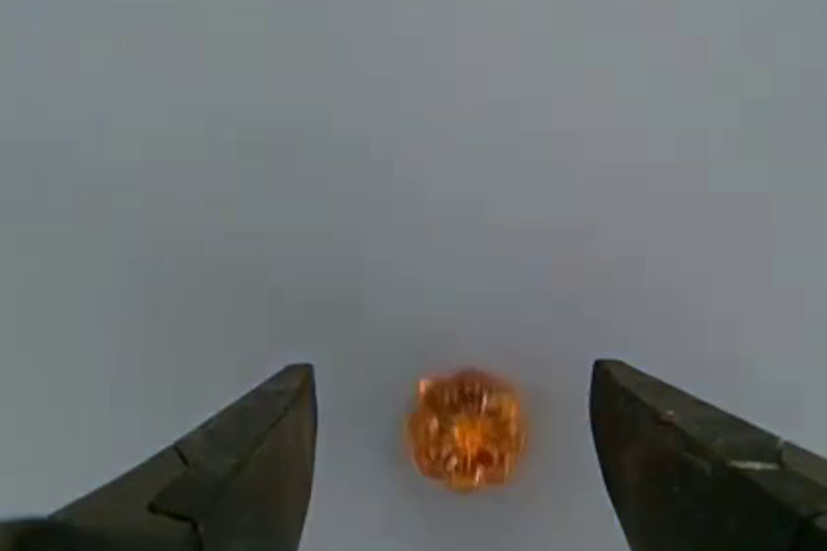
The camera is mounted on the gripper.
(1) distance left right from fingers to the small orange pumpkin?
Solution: Right 0.004 m.
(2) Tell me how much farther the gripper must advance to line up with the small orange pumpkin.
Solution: 0.011 m.
